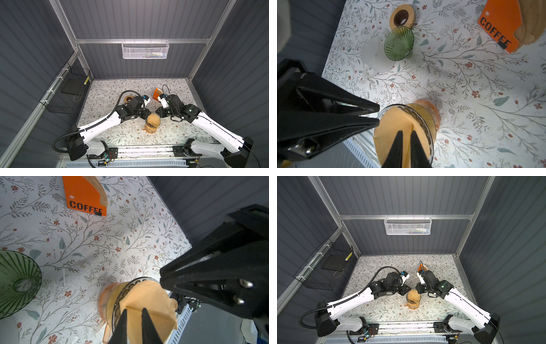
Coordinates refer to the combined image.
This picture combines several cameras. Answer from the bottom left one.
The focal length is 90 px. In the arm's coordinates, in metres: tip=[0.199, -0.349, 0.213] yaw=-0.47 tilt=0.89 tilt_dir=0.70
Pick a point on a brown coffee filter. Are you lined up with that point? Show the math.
Brown coffee filter: pixel (150, 298)
Spot straight below the gripper: (110, 305)
Gap right in the picture ≈ 0.043 m
Gap up in the picture ≈ 0.012 m
Picture right, in the arm's axes = (cos(yaw), sin(yaw)) = (cos(-0.47), sin(-0.47)) = (0.892, -0.453)
Picture up, in the arm's axes = (-sin(yaw), cos(yaw)) = (0.453, 0.892)
Move = gap right * picture right + gap up * picture up = 0.043 * (0.892, -0.453) + 0.012 * (0.453, 0.892) = (0.044, -0.009) m
New position = tip + move = (0.199, -0.349) + (0.044, -0.009) = (0.243, -0.358) m
Length of the move = sqrt(0.044^2 + (-0.009)^2) = 0.045 m
Lined up (within 0.02 m)? 0.045 >= 0.02, so no
